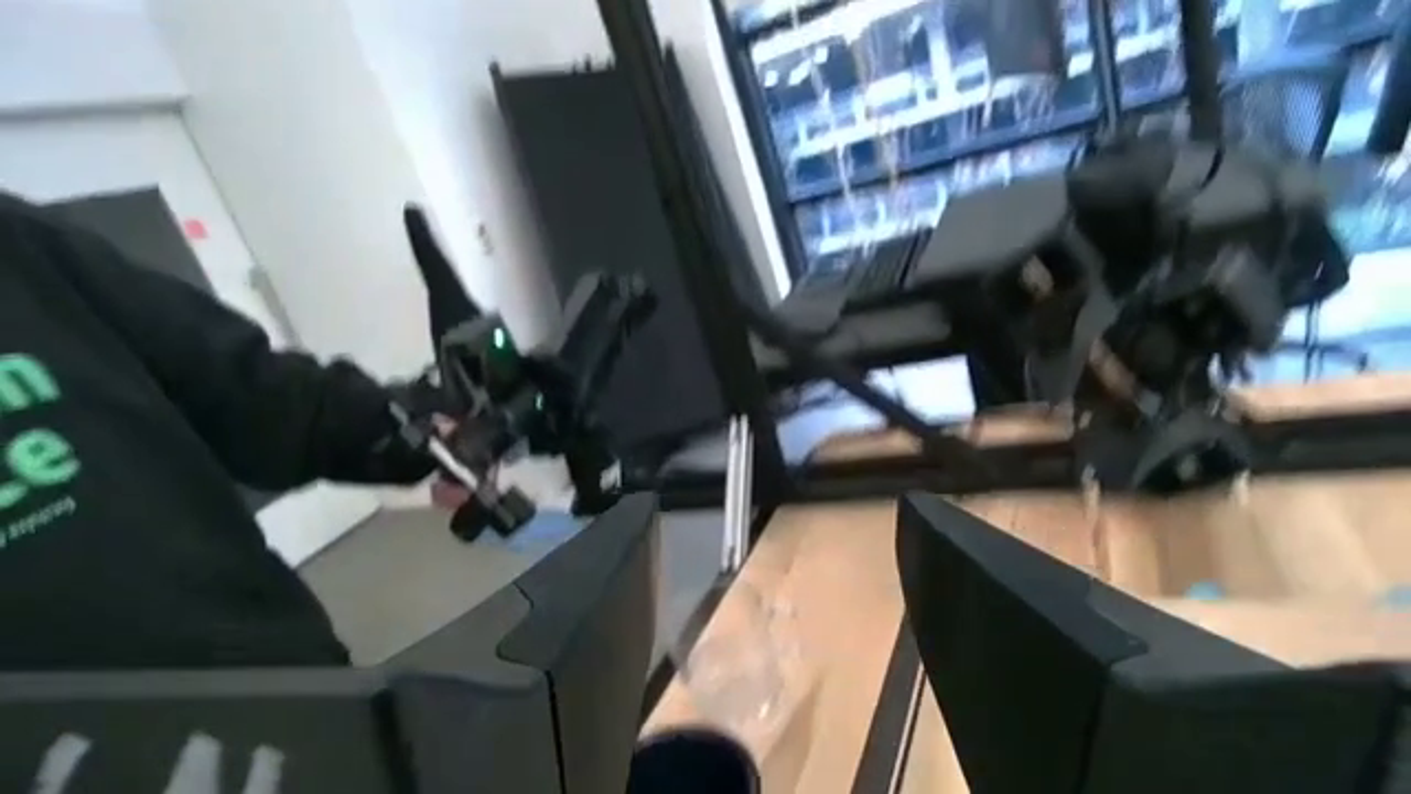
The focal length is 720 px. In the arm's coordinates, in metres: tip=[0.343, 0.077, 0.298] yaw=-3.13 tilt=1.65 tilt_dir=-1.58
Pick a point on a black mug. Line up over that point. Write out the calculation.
Black mug: pixel (688, 762)
Going straight down, the gripper lands: below the picture
Gap right in the picture ≈ -0.091 m
Gap up in the picture ≈ 0.218 m
Picture right, in the arm's axes = (cos(yaw), sin(yaw)) = (cos(-3.13), sin(-3.13)) = (-1.000, -0.012)
Picture up, in the arm's axes = (-sin(yaw), cos(yaw)) = (0.012, -1.000)
Move = gap right × picture right + gap up × picture up = -0.091 × (-1.000, -0.012) + 0.218 × (0.012, -1.000) = (0.094, -0.217) m
Target = tip + move = (0.343, 0.077) + (0.094, -0.217) = (0.437, -0.140) m
Distance to move = √(0.094² + (-0.217)²) = 0.236 m
Already lined up (within 0.02 m)? 0.236 ≥ 0.02, so no
